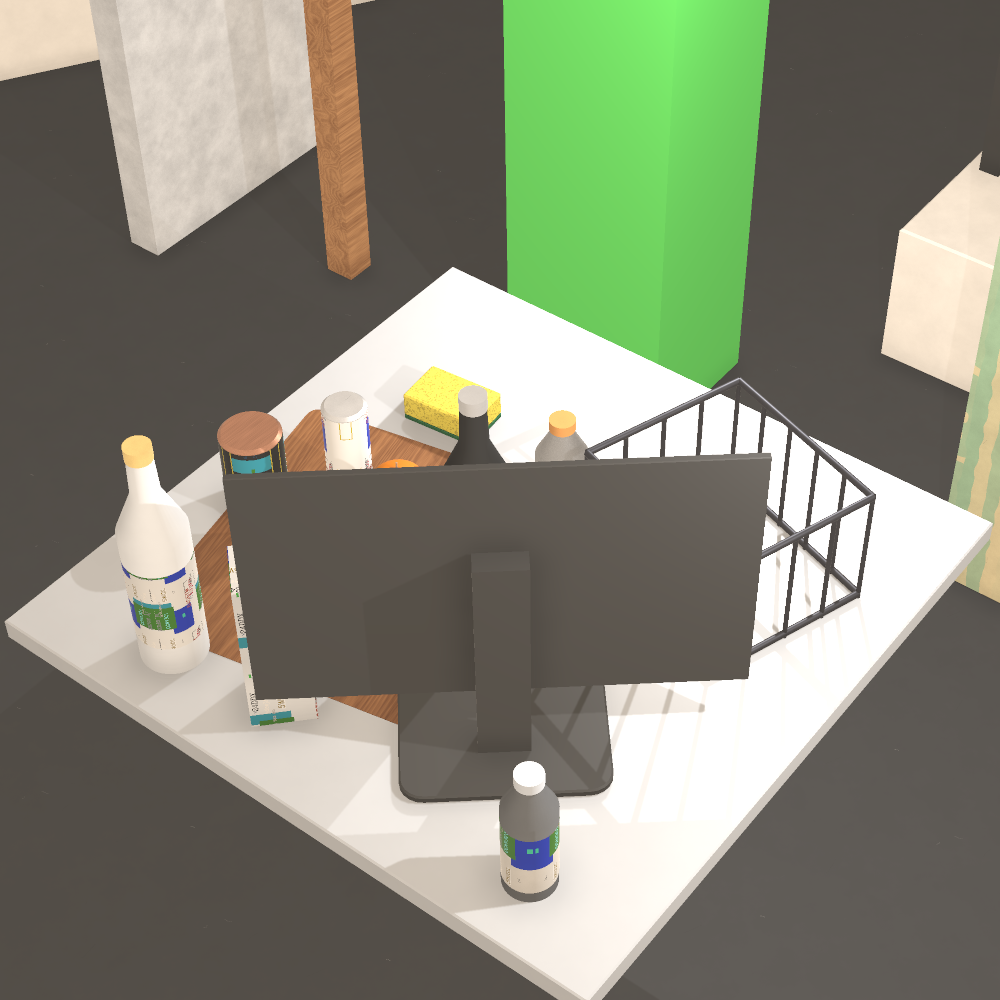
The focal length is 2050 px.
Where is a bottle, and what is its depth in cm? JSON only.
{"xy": [529, 835], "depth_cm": 191.4}
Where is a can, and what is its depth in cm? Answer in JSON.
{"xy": [346, 431], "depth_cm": 230.6}
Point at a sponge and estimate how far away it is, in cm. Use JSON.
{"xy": [441, 402], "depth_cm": 245.7}
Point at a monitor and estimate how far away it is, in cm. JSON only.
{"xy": [499, 600], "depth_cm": 194.9}
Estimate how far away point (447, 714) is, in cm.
214.7
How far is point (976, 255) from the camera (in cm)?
351.1
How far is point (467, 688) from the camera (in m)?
2.078
